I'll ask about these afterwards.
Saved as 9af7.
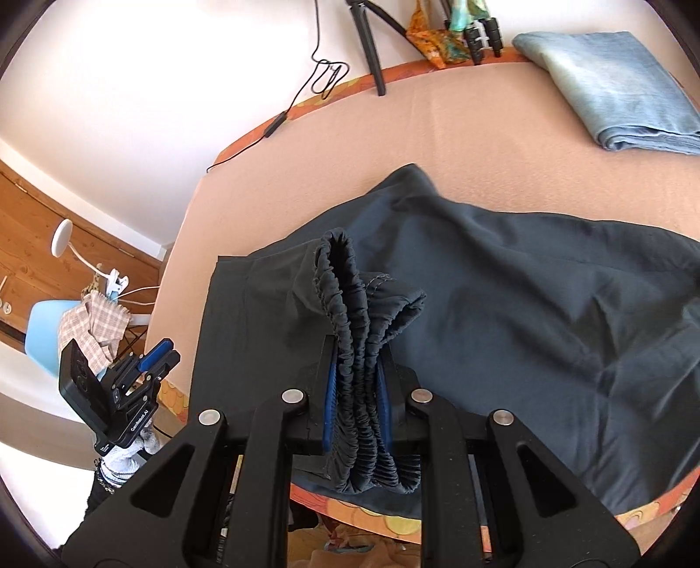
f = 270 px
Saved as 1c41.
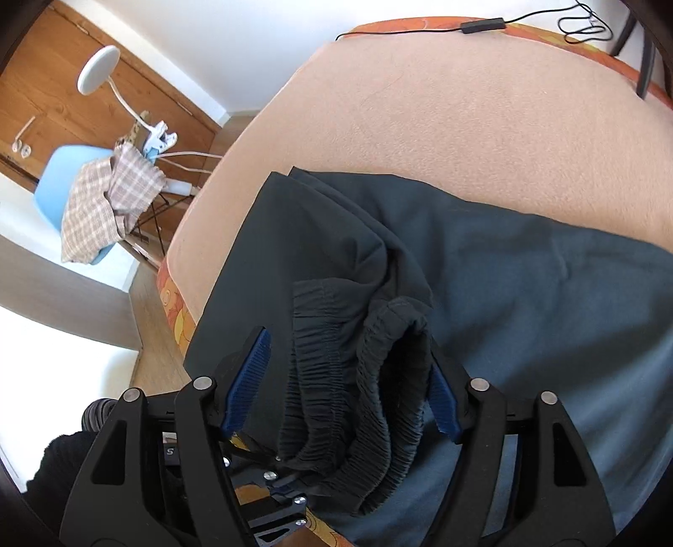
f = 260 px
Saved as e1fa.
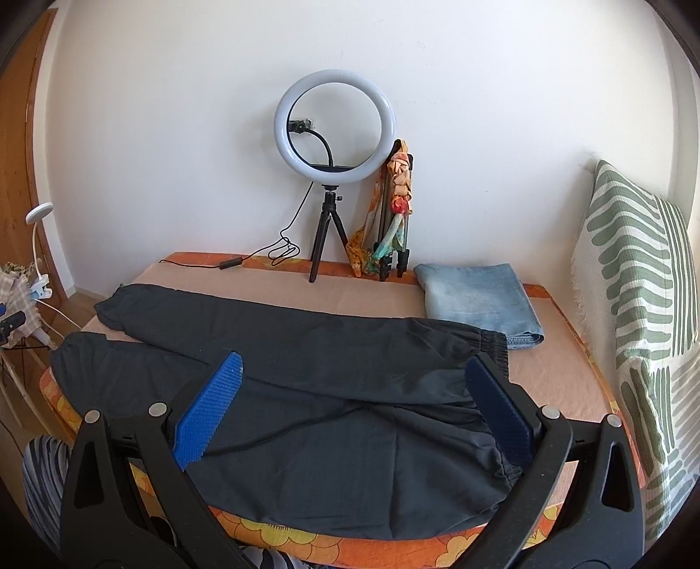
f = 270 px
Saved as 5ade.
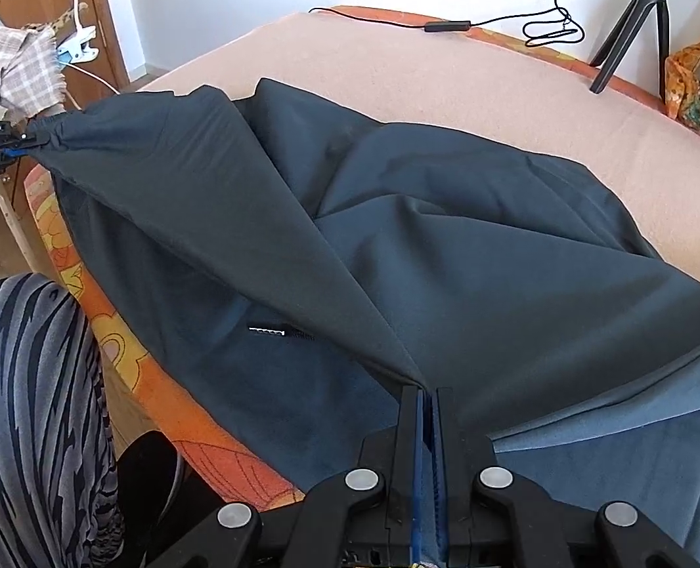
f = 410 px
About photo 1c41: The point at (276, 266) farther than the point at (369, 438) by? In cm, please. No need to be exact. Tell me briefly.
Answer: The point at (276, 266) is farther by 13 cm.
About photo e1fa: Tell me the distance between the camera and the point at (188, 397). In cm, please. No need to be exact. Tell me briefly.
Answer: The camera is 7 cm from the point at (188, 397).
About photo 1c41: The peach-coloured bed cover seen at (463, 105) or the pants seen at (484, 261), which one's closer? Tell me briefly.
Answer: The pants are closest.
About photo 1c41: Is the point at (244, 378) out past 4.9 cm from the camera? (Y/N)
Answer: Y
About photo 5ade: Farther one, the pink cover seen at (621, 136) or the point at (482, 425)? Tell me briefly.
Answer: Probably the pink cover seen at (621, 136).
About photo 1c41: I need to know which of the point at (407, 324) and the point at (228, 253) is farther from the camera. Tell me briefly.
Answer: Probably the point at (228, 253).
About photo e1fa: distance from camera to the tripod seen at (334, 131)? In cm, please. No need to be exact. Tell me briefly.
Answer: About 55 cm.
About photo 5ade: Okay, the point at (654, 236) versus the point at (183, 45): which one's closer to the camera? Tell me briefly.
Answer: Should be the point at (654, 236).
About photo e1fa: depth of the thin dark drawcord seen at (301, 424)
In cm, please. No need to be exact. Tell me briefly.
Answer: That's 30 cm.
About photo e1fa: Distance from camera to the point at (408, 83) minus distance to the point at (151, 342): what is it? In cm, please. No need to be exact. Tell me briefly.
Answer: It's 7 cm deeper.
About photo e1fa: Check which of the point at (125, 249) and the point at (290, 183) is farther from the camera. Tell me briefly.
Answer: The point at (125, 249), it's more distant.
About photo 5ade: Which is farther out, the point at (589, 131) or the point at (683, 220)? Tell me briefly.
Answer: The more distant is the point at (589, 131).
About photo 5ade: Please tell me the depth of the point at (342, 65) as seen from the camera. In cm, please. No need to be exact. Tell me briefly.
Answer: It's 43 cm away.
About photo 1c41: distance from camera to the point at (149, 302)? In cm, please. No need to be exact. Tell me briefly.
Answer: Approximately 129 cm.
